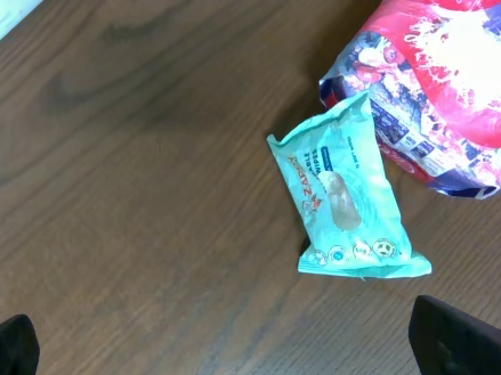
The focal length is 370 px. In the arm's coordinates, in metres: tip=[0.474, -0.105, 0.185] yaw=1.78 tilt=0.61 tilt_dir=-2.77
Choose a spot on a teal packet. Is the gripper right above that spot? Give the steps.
Teal packet: at (328, 153)
Where the gripper would land: (240, 291)
Error right in the image ≈ 0.061 m
Error up in the image ≈ 0.094 m
Image right, in the arm's axes = (cos(yaw), sin(yaw)) = (cos(1.78), sin(1.78)) = (-0.208, 0.978)
Image up, in the arm's axes = (-sin(yaw), cos(yaw)) = (-0.978, -0.208)
Move = error right × image right + error up × image up = 0.061 × (-0.208, 0.978) + 0.094 × (-0.978, -0.208) = (-0.105, 0.040) m
New position = tip + move = (0.474, -0.105) + (-0.105, 0.040) = (0.369, -0.065) m
Distance to move = √((-0.105)² + 0.040²) = 0.112 m
Lined up (within 0.02 m)? 0.112 ≥ 0.02, so no
